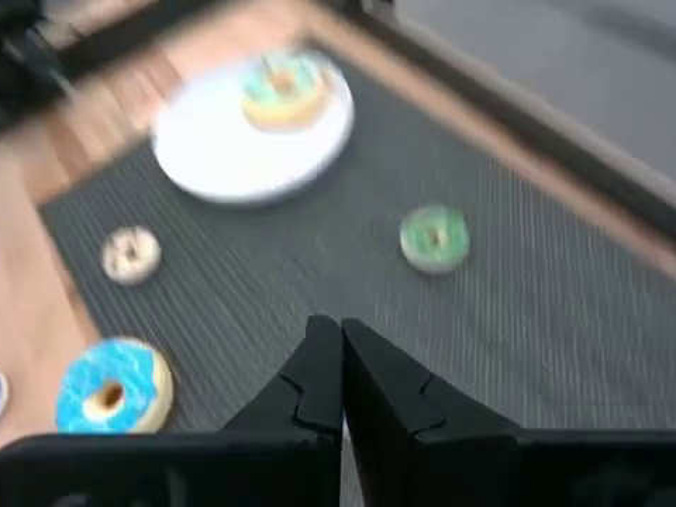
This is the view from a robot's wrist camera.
| point (599, 258) depth from viewpoint | 34.9 cm |
| measured depth of point (549, 88) | 44.3 cm |
| point (304, 44) distance from point (599, 258) | 37.6 cm |
| point (221, 140) depth from viewpoint | 44.9 cm |
